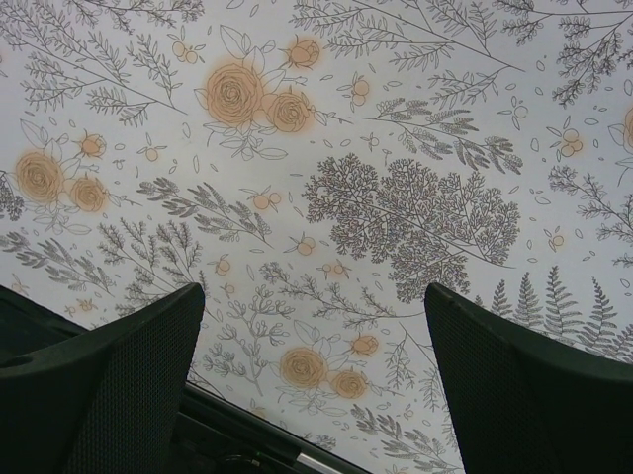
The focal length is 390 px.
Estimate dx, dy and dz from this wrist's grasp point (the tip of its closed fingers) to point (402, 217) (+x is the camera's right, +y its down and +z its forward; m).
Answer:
(0.063, -0.036, 0.132)

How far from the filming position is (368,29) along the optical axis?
0.824ft

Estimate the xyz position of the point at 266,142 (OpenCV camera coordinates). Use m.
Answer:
(-0.036, -0.071, 0.278)

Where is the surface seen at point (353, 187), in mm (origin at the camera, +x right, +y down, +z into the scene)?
(26, -39, 279)

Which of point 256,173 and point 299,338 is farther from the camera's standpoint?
point 299,338

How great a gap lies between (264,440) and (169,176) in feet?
0.80

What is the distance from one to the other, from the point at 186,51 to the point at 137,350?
0.779ft

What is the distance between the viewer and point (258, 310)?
1.029 ft

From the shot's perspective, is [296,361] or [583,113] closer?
[583,113]

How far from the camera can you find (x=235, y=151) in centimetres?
28.2

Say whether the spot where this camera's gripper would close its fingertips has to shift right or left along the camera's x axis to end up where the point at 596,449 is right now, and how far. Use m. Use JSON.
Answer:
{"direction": "right", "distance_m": 0.046}

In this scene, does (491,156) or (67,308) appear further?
(67,308)

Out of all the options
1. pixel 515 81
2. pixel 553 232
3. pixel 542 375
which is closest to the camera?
pixel 542 375

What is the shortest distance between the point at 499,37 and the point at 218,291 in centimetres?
26.9

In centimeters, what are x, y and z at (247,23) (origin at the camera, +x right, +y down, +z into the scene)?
(-4.6, -14.6, 25.8)

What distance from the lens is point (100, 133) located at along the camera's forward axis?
289mm

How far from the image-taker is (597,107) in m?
0.25

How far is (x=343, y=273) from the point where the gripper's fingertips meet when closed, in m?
0.15

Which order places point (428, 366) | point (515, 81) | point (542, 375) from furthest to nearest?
point (428, 366), point (515, 81), point (542, 375)

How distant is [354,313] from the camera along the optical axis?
30.6cm

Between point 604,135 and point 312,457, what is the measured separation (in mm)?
341

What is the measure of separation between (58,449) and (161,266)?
257mm

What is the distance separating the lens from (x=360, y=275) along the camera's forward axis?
29.6cm

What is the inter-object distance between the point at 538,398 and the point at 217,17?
0.923 ft

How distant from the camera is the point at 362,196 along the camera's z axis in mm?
280

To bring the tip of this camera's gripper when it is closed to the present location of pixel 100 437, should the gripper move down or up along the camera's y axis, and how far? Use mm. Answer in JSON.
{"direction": "down", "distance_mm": 22}

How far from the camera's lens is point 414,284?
294 millimetres
